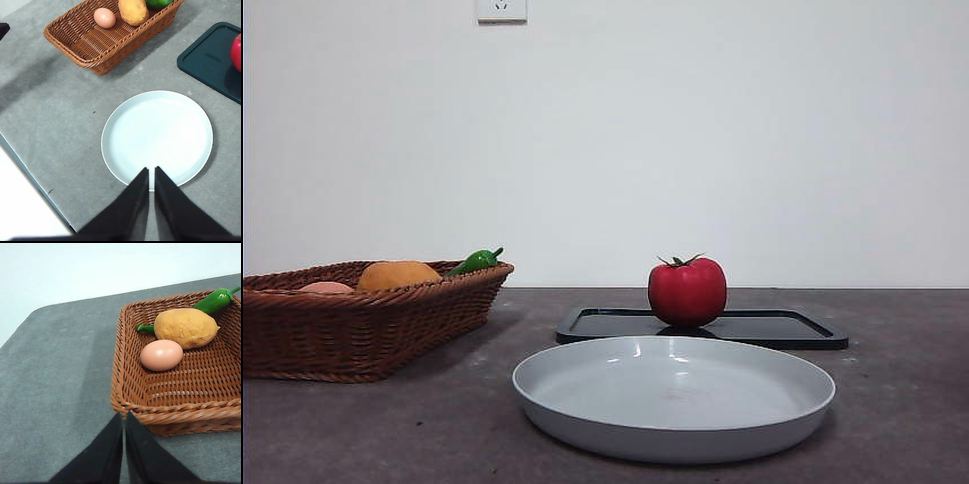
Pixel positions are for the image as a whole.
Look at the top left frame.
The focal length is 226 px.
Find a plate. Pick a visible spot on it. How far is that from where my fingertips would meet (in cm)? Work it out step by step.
Where the fingertips would meet: at (152, 174), depth: about 12.3 cm
Plate: at (156, 136), depth: about 39.0 cm
Ahead = object depth - fingertip depth = 39.0 - 12.3 = 26.7 cm
Right of the fingertips: about 1.0 cm
Down from the fingertips: about -0.1 cm
Distance = sqrt(ahead^2 + right^2 + down^2) = sqrt(26.7^2 + 1.0^2 + (-0.1)^2) = 26.7 cm
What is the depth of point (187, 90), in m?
0.435
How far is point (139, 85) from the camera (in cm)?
46.0
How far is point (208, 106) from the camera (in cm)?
40.9
